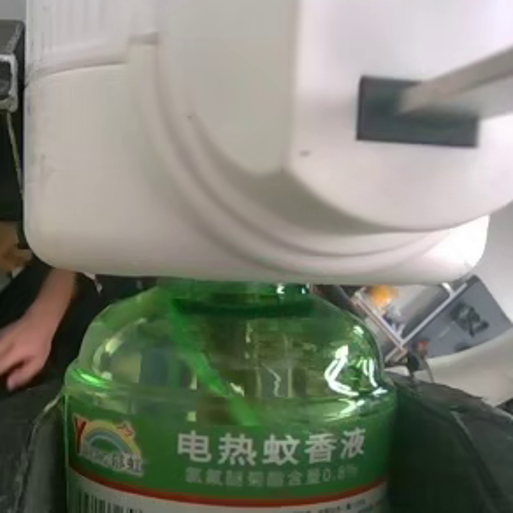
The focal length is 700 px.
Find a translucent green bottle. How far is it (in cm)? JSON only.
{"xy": [232, 403], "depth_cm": 7.9}
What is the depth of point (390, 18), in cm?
6.4
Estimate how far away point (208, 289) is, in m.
0.085
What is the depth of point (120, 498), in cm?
8.2
